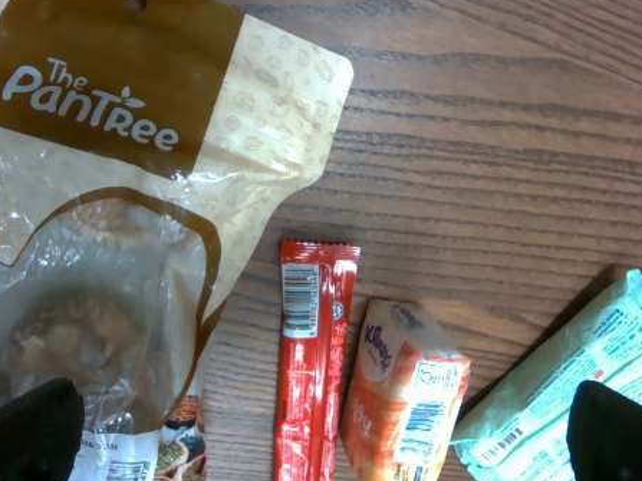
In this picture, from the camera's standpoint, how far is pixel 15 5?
144mm

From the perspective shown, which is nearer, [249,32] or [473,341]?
[249,32]

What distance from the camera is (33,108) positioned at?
0.466ft

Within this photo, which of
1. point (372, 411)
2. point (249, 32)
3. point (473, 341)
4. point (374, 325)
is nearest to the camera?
point (249, 32)

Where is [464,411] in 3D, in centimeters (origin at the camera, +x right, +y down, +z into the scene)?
(7.6, 9.0, 24.5)

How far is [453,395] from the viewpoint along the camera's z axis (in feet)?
0.572

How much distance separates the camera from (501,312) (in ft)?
0.769

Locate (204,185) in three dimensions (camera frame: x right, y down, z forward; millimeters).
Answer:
(-39, -18, 157)

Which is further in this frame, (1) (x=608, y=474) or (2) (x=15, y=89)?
(2) (x=15, y=89)

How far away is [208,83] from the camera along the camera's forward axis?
0.157 metres

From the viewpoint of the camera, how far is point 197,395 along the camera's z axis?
190mm

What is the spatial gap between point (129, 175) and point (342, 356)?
116 mm

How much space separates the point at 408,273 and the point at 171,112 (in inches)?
4.89

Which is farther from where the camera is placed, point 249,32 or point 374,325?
point 374,325

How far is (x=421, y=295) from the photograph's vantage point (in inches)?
8.72

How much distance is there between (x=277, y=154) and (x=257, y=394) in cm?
11.4

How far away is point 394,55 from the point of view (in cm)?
19.0

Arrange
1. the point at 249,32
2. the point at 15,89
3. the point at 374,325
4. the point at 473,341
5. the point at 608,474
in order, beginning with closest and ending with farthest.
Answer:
1. the point at 608,474
2. the point at 15,89
3. the point at 249,32
4. the point at 374,325
5. the point at 473,341

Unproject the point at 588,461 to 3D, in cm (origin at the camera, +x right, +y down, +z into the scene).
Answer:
(4.8, 4.0, 8.3)

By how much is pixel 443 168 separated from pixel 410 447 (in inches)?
4.59

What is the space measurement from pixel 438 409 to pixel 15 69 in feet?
0.603

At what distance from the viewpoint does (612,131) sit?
0.221m

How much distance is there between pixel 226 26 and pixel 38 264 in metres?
0.106
